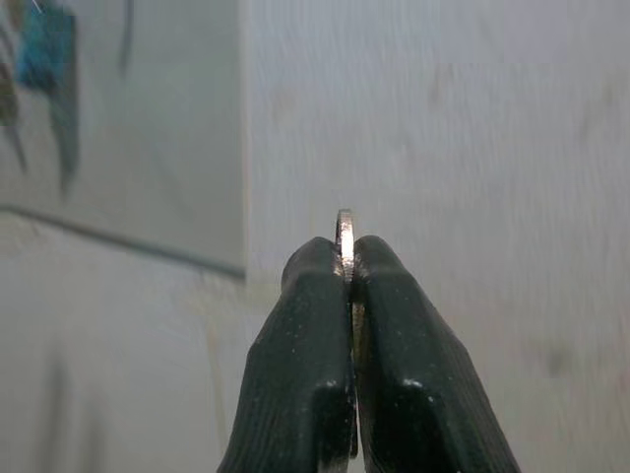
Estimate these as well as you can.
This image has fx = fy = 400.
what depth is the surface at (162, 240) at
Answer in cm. ~27.3 centimetres
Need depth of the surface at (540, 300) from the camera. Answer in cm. ~18.2 centimetres
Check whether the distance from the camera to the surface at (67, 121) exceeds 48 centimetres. no
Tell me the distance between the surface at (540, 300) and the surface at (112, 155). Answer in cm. ~26.0 centimetres
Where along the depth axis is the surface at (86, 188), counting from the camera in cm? ~28.3 centimetres
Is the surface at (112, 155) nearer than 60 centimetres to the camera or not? yes
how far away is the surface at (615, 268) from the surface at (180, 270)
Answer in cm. ~24.6 centimetres
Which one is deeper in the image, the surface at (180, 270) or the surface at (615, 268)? the surface at (180, 270)
